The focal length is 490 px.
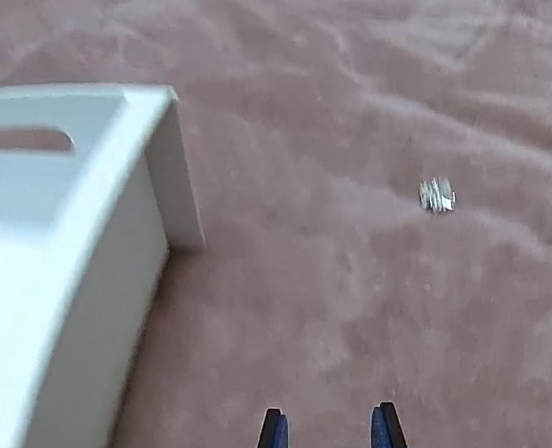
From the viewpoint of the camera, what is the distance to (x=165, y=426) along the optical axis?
0.19m

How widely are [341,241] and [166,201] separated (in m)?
0.09

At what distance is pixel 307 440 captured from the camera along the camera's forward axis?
0.18 meters

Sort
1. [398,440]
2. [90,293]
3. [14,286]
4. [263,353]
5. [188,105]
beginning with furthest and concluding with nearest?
[188,105] → [14,286] → [263,353] → [90,293] → [398,440]

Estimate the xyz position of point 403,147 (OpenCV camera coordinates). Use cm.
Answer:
(7.7, -4.8, 28.8)

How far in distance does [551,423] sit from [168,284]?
0.623ft

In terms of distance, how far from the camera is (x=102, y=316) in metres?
0.16

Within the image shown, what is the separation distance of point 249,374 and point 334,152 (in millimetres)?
145

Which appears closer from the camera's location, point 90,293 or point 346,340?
point 90,293

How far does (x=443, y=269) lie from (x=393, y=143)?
97 mm

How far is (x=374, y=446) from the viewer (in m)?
0.11

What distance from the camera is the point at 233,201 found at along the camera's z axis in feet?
0.87

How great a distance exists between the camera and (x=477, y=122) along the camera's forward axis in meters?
0.30

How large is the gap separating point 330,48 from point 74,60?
21.3cm

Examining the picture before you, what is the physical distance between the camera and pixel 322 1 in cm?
44.1

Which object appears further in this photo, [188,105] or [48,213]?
[188,105]

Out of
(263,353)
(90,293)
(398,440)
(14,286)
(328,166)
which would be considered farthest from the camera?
(328,166)

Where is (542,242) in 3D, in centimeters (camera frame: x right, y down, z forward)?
(14.2, 0.6, 23.2)

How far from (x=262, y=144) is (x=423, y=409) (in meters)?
0.18

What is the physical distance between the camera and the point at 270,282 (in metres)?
0.23

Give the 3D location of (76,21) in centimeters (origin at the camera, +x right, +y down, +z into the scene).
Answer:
(-20.2, -20.9, 43.1)

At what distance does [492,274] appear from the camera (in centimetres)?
22.1

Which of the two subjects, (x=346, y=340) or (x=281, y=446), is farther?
(x=346, y=340)
